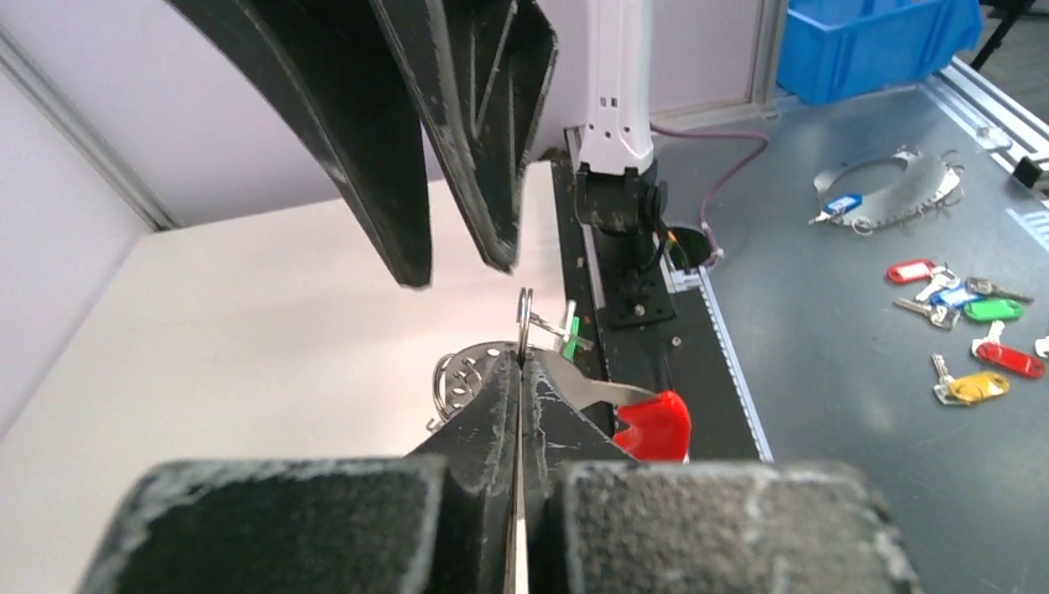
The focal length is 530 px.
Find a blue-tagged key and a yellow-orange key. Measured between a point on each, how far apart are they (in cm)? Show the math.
Blue-tagged key: at (846, 201), depth ~ 62.7 cm
Yellow-orange key: at (981, 386), depth ~ 45.6 cm
Difference in the image plane ~ 19.3 cm
Depth difference = 62.7 - 45.6 = 17.1 cm
Total distance = sqrt(difference in the image plane**2 + depth difference**2) = sqrt(19.3**2 + 17.1**2) = 25.8 cm
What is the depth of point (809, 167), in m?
0.69
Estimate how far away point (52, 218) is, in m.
0.75
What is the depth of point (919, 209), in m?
0.60
